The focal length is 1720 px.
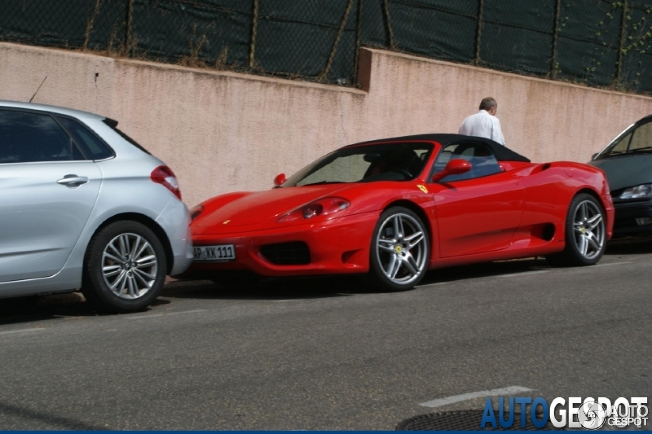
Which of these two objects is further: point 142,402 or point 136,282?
point 136,282

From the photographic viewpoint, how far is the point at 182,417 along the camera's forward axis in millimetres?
7614

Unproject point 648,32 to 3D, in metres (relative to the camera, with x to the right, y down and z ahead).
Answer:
(6.21, -3.56, 33.16)

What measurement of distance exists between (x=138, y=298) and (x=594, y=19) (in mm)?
20240

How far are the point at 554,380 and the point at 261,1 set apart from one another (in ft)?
49.1

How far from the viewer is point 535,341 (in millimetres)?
10594

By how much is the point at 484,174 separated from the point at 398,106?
30.3 ft

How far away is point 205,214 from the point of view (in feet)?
51.3

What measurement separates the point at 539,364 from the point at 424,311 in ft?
10.4

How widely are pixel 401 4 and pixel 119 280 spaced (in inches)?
566

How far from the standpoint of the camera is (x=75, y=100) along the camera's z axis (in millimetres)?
19311

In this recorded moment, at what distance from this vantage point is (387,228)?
14442mm

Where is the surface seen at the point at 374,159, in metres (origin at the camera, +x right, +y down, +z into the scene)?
(0.45, -0.54, 16.10)

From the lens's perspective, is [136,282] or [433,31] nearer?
[136,282]

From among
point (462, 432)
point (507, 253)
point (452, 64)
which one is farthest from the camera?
point (452, 64)

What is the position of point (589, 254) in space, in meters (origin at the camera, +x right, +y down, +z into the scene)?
(2.68, 0.38, 17.53)

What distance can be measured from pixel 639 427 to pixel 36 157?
5.84 meters

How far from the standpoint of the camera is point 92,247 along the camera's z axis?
485 inches

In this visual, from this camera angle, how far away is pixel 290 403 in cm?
804

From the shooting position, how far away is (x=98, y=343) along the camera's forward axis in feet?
35.1

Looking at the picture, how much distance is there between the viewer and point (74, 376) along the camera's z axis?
29.7 ft

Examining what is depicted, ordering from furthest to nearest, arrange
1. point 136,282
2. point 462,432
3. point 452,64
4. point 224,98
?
1. point 452,64
2. point 224,98
3. point 136,282
4. point 462,432

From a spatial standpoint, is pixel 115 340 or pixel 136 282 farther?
pixel 136 282
